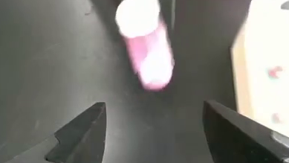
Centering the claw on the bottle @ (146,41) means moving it 0.6 centimeters left and 2.7 centimeters up.
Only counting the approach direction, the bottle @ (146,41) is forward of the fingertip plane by 2.6 centimeters.
